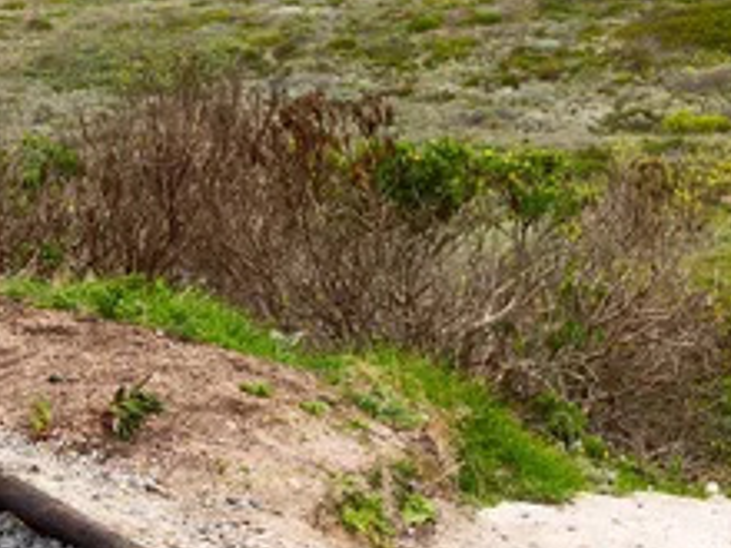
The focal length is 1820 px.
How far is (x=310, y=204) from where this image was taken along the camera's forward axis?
14872 mm

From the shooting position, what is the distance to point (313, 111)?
1563 centimetres

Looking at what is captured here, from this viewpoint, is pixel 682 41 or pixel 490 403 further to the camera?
pixel 682 41

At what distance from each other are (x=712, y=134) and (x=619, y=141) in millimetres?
1975

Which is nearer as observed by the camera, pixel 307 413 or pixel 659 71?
pixel 307 413

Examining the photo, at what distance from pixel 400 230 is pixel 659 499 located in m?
3.30

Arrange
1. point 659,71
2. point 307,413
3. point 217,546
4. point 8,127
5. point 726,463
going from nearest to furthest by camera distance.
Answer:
point 217,546, point 307,413, point 726,463, point 8,127, point 659,71

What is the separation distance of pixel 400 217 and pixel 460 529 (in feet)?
15.4

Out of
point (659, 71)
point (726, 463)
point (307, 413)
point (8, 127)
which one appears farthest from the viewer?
point (659, 71)

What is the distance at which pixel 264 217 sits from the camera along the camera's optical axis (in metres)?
14.8

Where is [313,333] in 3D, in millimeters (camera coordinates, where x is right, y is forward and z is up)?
(-392, 14196, -460)

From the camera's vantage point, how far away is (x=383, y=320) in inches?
551

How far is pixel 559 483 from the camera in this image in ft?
40.1

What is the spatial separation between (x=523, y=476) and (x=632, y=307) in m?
2.85

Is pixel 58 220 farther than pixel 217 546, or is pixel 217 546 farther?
pixel 58 220

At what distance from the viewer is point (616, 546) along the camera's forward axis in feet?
35.9

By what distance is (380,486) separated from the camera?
36.1 feet

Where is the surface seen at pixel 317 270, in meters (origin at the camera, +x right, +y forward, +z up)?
(-0.37, 14.29, 0.03)

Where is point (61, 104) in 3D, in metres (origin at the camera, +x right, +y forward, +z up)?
(-5.86, 35.80, 3.29)

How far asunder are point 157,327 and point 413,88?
26139 millimetres

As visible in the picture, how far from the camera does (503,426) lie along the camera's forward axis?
41.8 feet

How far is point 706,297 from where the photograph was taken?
15.3m

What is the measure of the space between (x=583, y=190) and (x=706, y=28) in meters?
25.3
